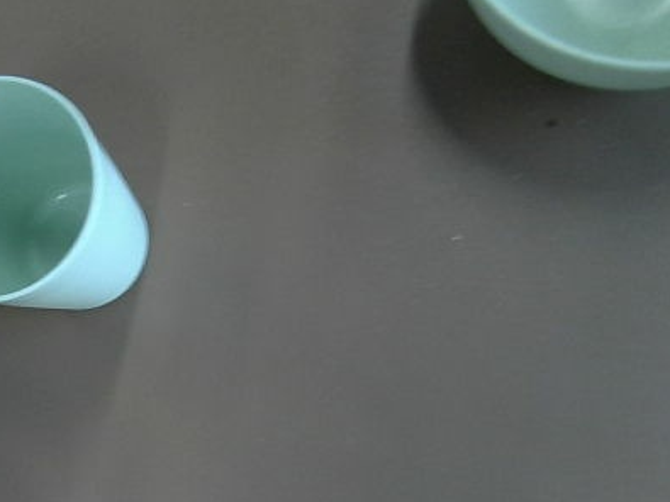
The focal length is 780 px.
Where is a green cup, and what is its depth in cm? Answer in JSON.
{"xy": [11, 207], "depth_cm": 33.0}
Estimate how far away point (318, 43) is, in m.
0.331
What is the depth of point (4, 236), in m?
0.329
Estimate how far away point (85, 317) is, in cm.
33.4
